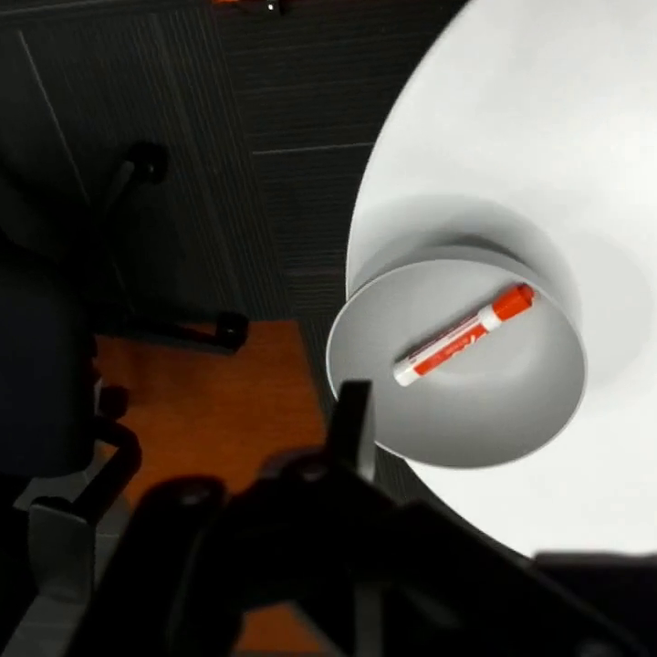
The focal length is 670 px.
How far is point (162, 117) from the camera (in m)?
1.199
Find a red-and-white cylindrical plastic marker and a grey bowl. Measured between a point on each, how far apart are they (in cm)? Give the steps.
Red-and-white cylindrical plastic marker: pixel (418, 363), depth ~ 48.5 cm
Grey bowl: pixel (491, 404), depth ~ 50.2 cm
Offset in the image plane ~ 6.3 cm
Depth offset = 50.2 - 48.5 = 1.7 cm
Total distance = sqrt(offset in the image plane**2 + depth offset**2) = sqrt(6.3**2 + 1.7**2) = 6.5 cm
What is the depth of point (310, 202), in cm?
125.2
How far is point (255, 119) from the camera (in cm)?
118.1
